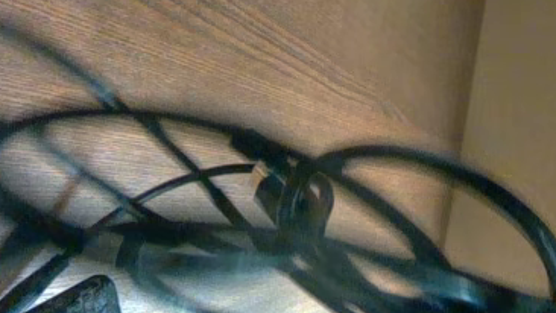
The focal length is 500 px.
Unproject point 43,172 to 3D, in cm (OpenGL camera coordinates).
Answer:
(-12.3, -0.8, -28.1)

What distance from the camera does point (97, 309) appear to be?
92 mm

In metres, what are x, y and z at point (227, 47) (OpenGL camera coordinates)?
(-0.037, 0.082, -0.376)

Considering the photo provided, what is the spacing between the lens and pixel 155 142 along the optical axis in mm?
338

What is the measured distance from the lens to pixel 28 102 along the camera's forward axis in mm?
267

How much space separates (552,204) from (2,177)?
90.2 centimetres

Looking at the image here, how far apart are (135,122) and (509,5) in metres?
0.906

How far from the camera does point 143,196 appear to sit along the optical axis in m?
0.338

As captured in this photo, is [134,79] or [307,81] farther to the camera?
[307,81]

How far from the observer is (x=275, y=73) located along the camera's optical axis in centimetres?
42.8

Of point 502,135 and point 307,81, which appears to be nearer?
point 307,81

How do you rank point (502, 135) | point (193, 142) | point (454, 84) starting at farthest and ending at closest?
point (502, 135), point (454, 84), point (193, 142)

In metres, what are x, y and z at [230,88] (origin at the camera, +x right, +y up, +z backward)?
(-0.036, 0.052, -0.385)

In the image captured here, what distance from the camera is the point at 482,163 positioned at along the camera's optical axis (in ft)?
3.175

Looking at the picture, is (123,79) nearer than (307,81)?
Yes

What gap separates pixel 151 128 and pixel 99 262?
0.286 feet

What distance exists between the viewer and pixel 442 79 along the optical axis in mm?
808

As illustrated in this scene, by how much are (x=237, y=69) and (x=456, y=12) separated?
577 millimetres

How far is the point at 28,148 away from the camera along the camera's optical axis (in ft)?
0.891

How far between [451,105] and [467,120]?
0.138 metres

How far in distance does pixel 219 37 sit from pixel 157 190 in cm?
11.8

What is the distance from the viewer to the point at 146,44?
318 millimetres

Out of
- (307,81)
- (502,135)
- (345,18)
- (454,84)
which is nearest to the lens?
(307,81)
